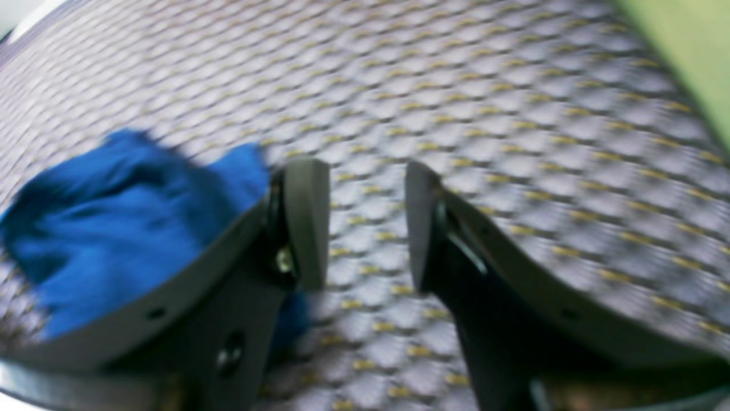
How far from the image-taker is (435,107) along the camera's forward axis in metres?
0.261

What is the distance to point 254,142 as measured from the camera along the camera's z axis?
0.943 ft

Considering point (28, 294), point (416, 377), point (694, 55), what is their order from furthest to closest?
point (28, 294)
point (694, 55)
point (416, 377)

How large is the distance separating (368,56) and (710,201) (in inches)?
10.86

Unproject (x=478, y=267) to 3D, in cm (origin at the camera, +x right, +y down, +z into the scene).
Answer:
(2.6, 1.4, 7.2)

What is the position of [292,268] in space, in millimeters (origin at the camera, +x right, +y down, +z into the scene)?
(-23, 19, 97)

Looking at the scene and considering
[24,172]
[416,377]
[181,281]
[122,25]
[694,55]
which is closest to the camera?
[181,281]

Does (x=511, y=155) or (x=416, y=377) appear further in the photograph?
(x=511, y=155)

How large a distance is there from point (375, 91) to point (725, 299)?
0.274 meters

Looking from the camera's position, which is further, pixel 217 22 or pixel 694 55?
pixel 217 22

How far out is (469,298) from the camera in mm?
78

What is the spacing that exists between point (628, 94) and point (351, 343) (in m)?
0.271

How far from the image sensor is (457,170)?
0.780ft

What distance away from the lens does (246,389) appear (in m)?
0.079

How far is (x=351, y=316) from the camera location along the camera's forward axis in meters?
0.218

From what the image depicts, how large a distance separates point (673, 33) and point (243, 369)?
1.154 feet

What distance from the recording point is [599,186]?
8.38 inches

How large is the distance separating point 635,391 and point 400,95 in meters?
0.260

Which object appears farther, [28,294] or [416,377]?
[28,294]

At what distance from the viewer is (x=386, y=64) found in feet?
0.941

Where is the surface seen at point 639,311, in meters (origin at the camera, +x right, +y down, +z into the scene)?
(0.163, 0.063, 0.185)

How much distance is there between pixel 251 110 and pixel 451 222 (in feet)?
0.905

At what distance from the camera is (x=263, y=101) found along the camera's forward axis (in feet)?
1.002
